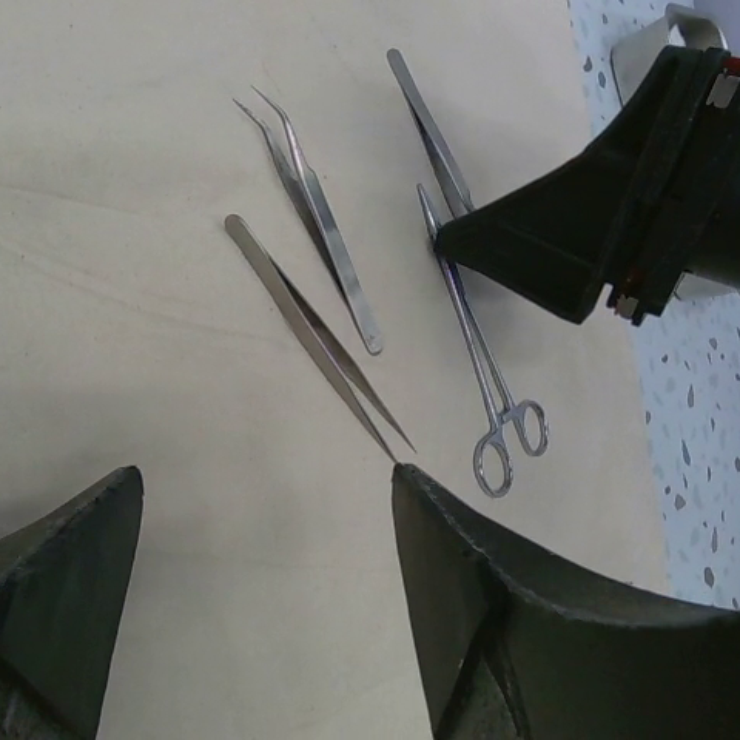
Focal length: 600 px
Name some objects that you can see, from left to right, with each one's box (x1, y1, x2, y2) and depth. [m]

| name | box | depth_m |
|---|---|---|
| silver metal tweezers | [225, 214, 415, 462] | 0.233 |
| silver surgical forceps | [234, 88, 382, 355] | 0.242 |

